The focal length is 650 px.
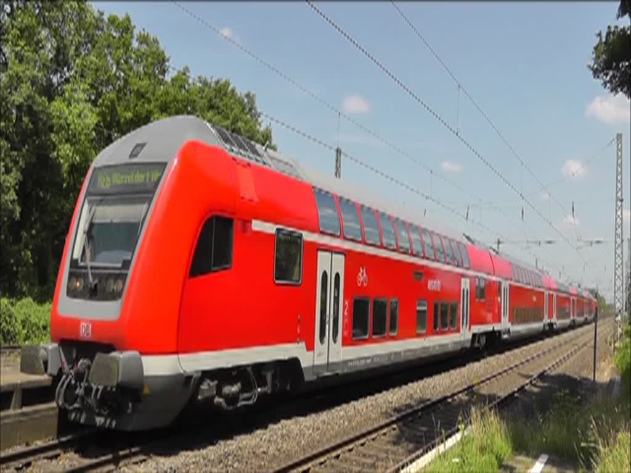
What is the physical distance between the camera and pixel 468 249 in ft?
68.4

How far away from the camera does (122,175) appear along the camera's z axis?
8.71 meters

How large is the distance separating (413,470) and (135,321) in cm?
371

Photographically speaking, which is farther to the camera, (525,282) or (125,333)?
(525,282)

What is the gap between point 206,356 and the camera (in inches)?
327

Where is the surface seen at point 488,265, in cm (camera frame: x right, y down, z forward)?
(613, 102, 2316)

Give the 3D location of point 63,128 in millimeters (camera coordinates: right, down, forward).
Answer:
(-8246, -3542, 21375)

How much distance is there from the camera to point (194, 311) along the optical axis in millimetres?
8117

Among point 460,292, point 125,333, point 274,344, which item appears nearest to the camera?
point 125,333

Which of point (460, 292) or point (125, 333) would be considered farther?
point (460, 292)

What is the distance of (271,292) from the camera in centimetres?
962

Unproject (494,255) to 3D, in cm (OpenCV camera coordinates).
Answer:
(688, 72, 2508)

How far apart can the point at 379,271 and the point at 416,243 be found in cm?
267

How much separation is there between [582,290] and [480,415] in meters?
57.7

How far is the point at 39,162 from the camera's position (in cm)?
2234

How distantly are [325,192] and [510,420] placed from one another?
510cm

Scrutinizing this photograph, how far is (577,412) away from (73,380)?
8.05m

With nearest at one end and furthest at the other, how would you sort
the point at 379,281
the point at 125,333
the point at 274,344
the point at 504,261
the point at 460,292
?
the point at 125,333
the point at 274,344
the point at 379,281
the point at 460,292
the point at 504,261

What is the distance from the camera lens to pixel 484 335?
22.7 metres

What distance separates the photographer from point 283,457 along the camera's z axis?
8508 millimetres

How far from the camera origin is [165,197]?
8.05 metres

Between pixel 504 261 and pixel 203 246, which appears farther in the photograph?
pixel 504 261

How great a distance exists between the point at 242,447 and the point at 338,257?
406 cm
